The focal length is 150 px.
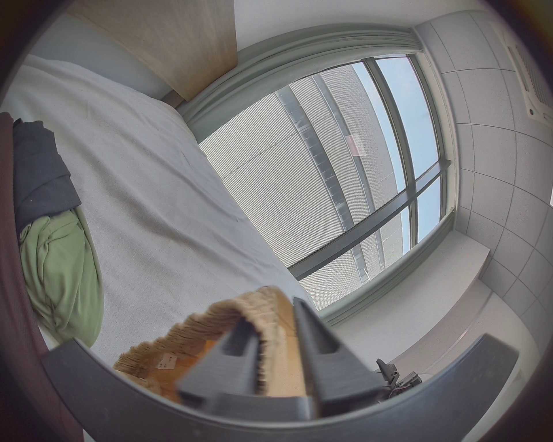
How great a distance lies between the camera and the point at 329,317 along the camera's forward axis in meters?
1.565

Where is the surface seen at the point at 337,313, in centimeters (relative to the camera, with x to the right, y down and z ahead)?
(74.6, 112.0, 155.9)

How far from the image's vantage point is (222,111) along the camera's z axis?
731mm

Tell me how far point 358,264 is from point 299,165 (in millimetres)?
1218

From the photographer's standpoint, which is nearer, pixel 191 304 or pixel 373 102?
pixel 191 304

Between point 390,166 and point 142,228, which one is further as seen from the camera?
point 390,166

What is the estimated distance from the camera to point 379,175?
4.125 ft

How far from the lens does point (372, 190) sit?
1.301 metres

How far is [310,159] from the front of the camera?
108.7 centimetres

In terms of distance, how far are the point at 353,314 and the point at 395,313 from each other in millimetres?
552

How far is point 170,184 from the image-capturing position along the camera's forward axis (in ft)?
1.124

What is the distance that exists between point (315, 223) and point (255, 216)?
21.28 inches

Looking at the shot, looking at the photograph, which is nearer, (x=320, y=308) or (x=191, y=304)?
(x=191, y=304)

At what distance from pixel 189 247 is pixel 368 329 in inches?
85.98

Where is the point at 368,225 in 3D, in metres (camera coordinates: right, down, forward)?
(0.919, 0.038, 1.345)

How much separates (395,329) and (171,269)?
226.5 centimetres

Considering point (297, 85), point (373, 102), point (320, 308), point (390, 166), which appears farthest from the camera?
point (320, 308)

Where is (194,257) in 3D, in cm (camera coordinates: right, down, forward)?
(-17.9, 8.0, 29.7)

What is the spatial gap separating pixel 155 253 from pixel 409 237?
2.466m

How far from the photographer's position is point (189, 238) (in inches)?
12.32

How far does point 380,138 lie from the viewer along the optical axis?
111.3cm

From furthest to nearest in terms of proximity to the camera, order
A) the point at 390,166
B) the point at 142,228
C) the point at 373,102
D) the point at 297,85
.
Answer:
the point at 390,166 → the point at 373,102 → the point at 297,85 → the point at 142,228

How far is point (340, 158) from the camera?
1.123 metres
